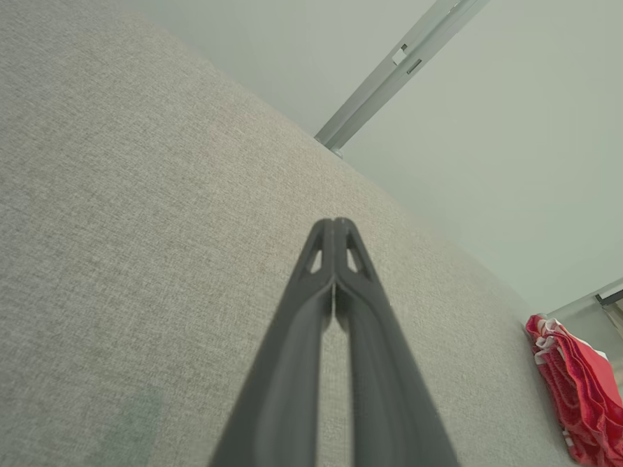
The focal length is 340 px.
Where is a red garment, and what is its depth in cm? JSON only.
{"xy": [573, 365], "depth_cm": 39.8}
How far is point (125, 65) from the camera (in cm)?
27.1
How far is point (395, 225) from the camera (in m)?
0.43
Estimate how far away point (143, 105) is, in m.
0.26
